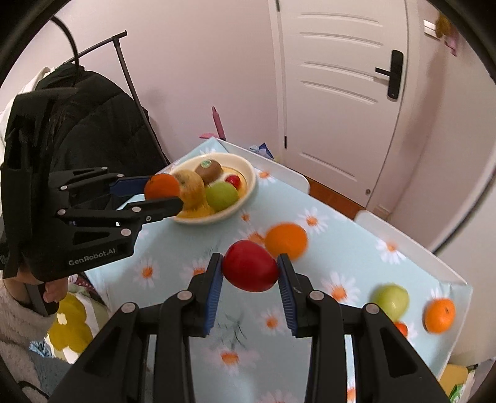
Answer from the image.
Toward the larger red fruit at [248, 266], the black clothes rack at [150, 129] must move in the image in this vertical direction: down.
toward the black clothes rack at [150, 129], the camera-relative depth direction for the larger red fruit at [248, 266]: farther
If the robot picked up the larger red fruit at [248, 266], it would carry it to the black clothes rack at [150, 129] by moving it to the left in the frame.
